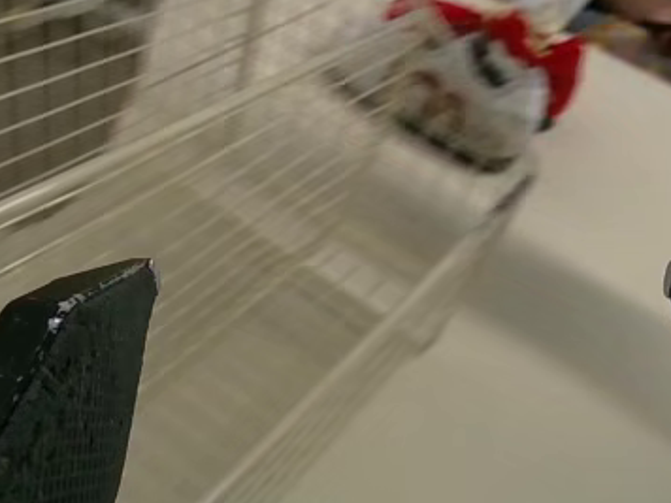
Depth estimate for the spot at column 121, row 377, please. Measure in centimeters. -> Depth: 8.8 cm.
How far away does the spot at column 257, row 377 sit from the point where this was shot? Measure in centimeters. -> Maybe 31.1 cm.
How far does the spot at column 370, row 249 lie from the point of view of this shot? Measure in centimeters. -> Approximately 38.9 cm.
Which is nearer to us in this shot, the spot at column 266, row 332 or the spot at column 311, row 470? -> It looks like the spot at column 311, row 470 is nearer.
